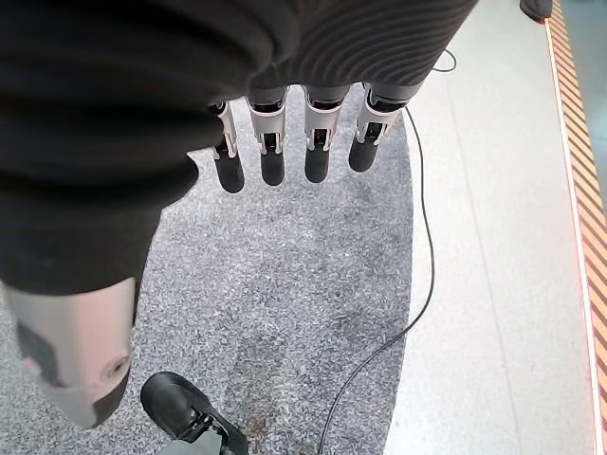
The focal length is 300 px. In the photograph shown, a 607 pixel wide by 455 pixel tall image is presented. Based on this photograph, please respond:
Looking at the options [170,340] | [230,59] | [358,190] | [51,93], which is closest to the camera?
[51,93]

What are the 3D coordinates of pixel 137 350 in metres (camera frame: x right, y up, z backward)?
(-0.263, -0.186, -0.515)

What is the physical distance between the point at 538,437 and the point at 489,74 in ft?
3.655

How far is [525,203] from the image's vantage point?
2.653 feet

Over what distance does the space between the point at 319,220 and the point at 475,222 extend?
40.6cm

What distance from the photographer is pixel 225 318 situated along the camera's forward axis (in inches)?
21.98

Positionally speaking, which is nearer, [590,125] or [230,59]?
[230,59]

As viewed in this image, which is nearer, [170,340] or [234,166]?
[234,166]

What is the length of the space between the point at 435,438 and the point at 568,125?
1077 millimetres

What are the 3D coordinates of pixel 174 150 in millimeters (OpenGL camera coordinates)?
(-25, 20, -64)

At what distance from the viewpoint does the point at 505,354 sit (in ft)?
2.018

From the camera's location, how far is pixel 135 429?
18.35 inches

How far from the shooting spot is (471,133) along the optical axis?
0.904 meters

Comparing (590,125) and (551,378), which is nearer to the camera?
(551,378)

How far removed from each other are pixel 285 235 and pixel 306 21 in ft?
1.908

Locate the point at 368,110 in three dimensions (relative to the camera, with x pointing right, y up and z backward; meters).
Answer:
(0.035, 0.059, -0.134)

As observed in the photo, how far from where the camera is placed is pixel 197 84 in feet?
0.211

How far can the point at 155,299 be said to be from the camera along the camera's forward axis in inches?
21.79

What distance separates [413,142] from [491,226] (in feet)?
1.008

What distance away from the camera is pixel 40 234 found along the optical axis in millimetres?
45

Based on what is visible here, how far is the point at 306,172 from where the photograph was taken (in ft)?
0.576

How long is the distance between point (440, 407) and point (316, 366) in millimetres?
240

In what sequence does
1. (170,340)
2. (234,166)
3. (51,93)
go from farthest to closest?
1. (170,340)
2. (234,166)
3. (51,93)
